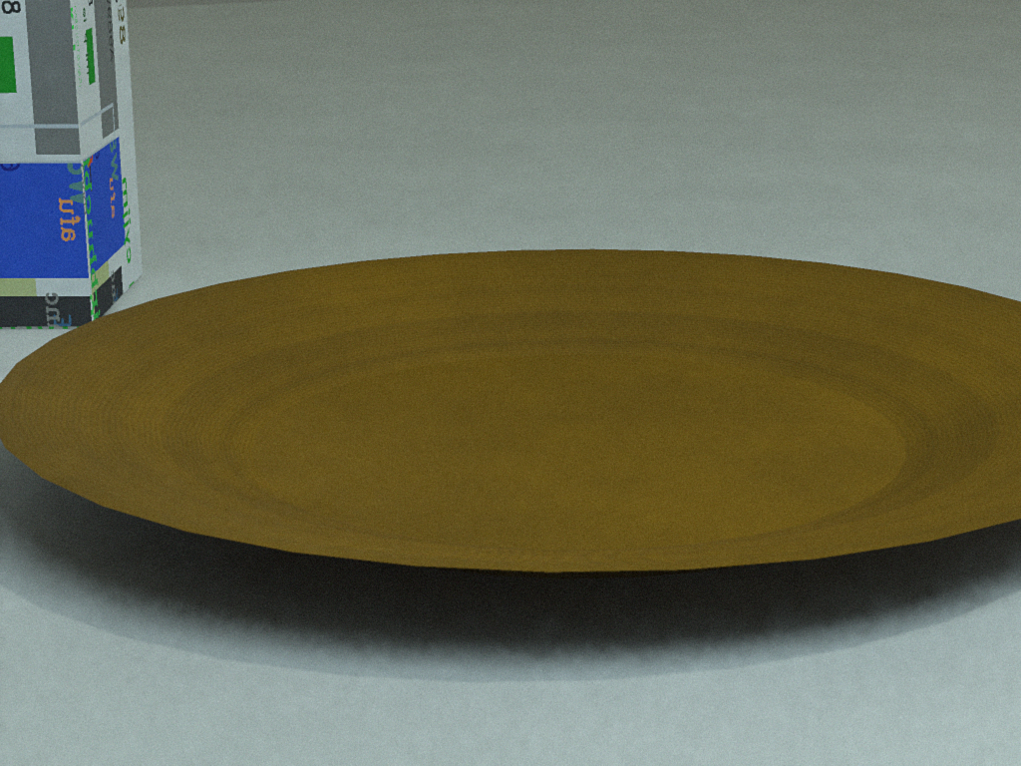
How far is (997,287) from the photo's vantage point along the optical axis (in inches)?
21.38

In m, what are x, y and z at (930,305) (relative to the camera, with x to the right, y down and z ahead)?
(0.094, -0.017, 0.457)

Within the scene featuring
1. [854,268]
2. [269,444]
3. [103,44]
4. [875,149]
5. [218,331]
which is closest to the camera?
[269,444]

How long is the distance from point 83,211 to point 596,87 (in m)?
0.48

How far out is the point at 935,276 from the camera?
55.6 cm

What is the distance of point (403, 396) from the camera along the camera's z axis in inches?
17.06

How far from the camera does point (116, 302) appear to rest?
1.762ft

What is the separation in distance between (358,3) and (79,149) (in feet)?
2.95

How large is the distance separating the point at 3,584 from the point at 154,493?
30mm

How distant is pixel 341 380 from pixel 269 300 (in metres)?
0.04

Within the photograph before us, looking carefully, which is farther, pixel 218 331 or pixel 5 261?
pixel 5 261

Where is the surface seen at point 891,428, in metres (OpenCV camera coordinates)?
(0.076, 0.009, 0.407)

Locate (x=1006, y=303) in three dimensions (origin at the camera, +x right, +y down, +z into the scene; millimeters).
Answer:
(109, -17, 448)

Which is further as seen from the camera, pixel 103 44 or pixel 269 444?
pixel 103 44

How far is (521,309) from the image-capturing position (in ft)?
1.58

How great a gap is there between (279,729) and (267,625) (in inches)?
1.51

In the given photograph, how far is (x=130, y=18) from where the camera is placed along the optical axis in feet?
4.23

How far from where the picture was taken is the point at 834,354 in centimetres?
44.8

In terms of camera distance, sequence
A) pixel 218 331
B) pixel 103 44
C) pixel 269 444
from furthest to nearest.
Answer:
pixel 103 44, pixel 218 331, pixel 269 444

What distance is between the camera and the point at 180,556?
13.90 inches

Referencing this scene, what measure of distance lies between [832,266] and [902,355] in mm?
52

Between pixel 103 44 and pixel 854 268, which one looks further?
pixel 103 44

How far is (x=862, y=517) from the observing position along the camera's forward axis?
0.34m
